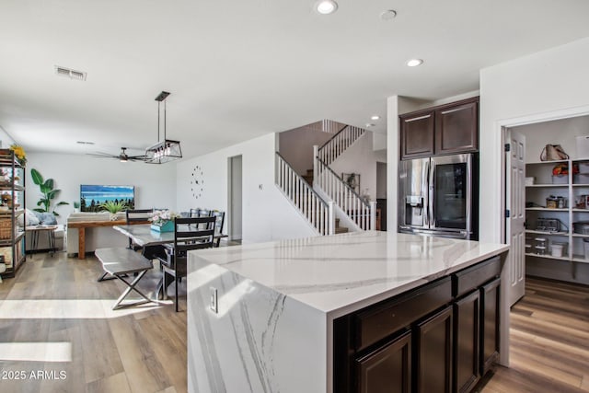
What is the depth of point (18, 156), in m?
4.805
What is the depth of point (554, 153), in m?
4.035
